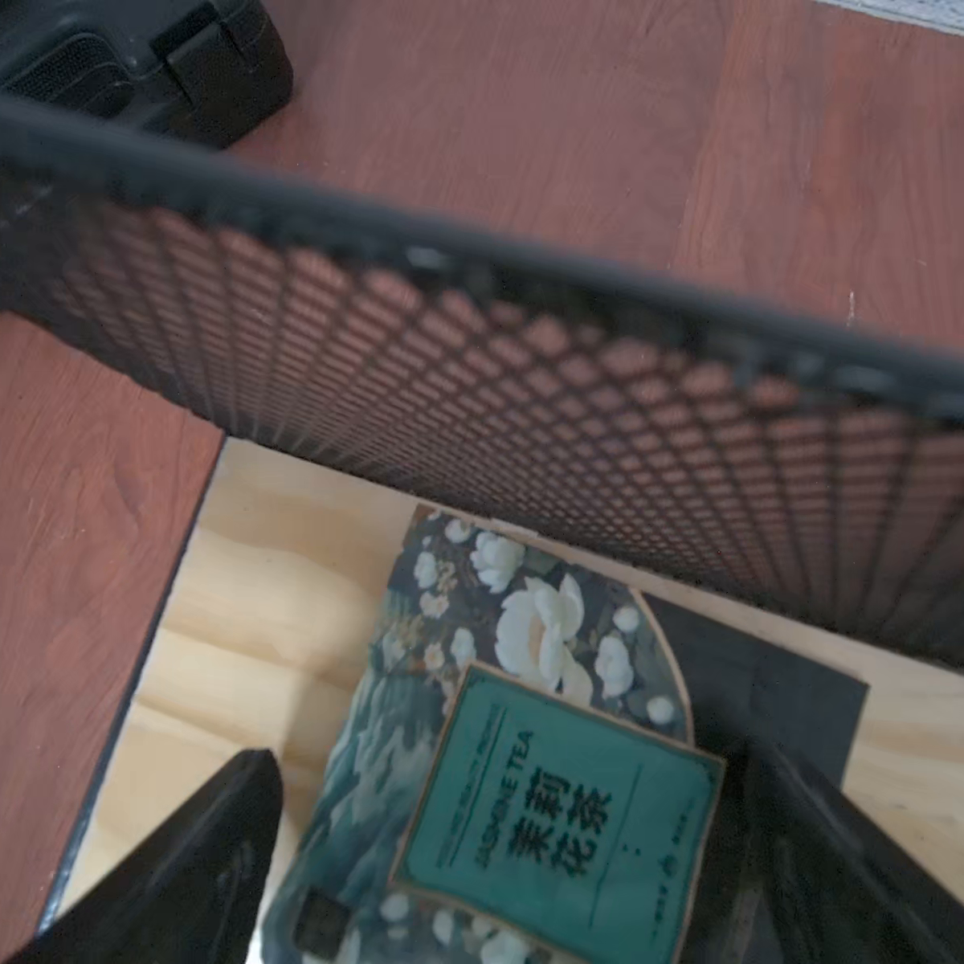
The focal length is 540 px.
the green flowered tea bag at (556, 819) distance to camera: 9 centimeters
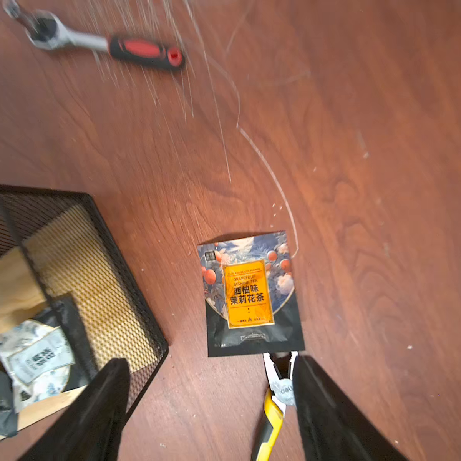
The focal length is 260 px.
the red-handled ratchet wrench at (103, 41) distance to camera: 22 centimeters
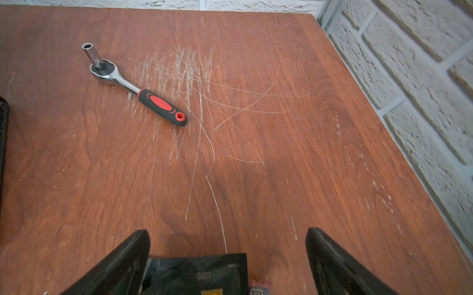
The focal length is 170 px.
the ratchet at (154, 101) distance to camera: 18 centimeters
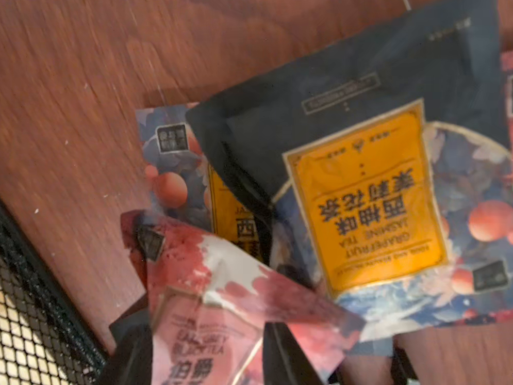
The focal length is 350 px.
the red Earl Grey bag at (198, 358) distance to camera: 10 centimeters
